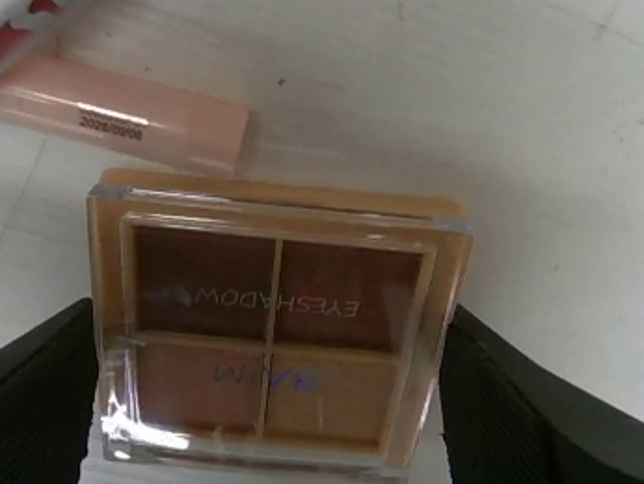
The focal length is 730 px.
1. Could you tell me the width of the square compact?
(A) 3.1 cm
(B) 30.6 cm
(C) 14.3 cm
(D) 6.7 cm
(D)
2. What's the distance from my viewpoint to the square compact?
(A) 3.7 cm
(B) 9.0 cm
(C) 14.0 cm
(D) 5.7 cm
(C)
